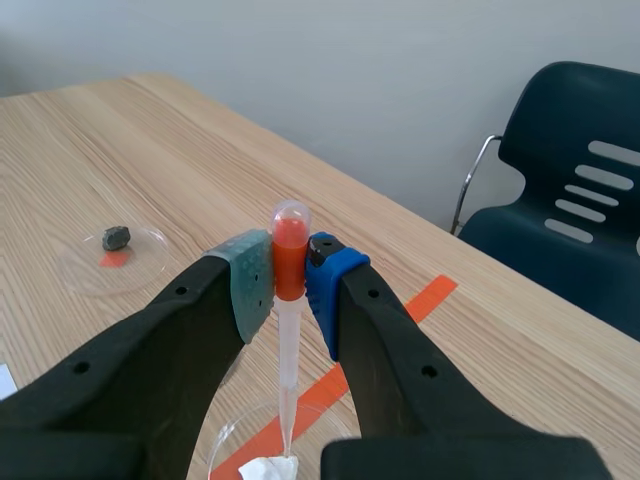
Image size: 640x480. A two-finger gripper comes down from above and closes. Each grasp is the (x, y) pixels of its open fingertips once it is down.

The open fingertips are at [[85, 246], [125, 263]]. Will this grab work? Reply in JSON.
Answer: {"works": false, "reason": "slips"}

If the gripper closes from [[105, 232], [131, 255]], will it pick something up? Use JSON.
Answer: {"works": true}

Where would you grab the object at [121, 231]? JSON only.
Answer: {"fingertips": [[98, 234], [141, 251]]}

